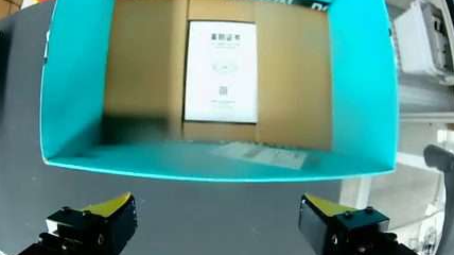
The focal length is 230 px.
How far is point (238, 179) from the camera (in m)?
0.194
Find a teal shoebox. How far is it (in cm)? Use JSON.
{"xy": [70, 58], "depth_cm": 23.4}
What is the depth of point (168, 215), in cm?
35.0
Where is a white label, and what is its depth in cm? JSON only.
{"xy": [220, 69], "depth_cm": 34.7}
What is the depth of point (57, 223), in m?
0.062
